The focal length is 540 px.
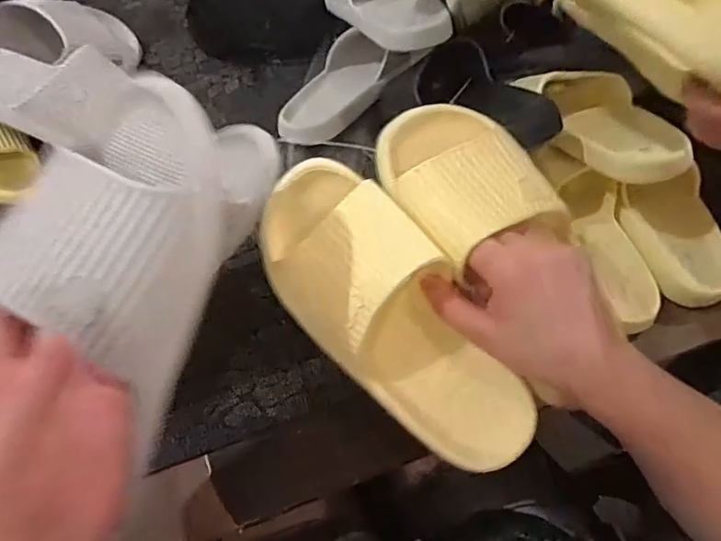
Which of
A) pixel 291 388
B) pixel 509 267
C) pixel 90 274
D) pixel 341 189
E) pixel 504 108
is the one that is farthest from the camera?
pixel 504 108

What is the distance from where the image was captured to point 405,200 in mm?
386

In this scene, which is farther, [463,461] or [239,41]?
[239,41]

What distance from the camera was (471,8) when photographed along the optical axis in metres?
0.573

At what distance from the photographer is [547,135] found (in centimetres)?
51.0

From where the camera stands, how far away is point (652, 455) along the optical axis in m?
0.354

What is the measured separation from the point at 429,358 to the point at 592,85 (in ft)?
1.569

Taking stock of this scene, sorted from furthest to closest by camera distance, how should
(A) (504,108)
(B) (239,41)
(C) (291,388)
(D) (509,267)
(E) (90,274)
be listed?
(B) (239,41) > (A) (504,108) > (C) (291,388) > (D) (509,267) > (E) (90,274)

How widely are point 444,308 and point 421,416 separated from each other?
0.259 feet

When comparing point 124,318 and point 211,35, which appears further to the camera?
point 211,35

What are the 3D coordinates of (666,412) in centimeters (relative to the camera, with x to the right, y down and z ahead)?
(18.7, 8.7, 33.2)

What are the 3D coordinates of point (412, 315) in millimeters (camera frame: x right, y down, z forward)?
(37, 32, 390)

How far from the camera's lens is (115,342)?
270mm

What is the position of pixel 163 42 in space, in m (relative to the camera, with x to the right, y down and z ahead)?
(-0.281, -0.324, 0.770)

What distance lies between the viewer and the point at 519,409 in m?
0.379

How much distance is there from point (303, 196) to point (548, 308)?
188mm

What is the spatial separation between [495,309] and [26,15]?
67.3cm

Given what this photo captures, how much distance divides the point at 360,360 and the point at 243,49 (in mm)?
535

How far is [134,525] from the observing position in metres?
0.419

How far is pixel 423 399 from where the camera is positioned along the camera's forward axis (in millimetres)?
382

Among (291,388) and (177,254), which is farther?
(291,388)

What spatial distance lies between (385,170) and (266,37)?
429 mm

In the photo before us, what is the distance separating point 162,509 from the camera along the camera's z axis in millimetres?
435
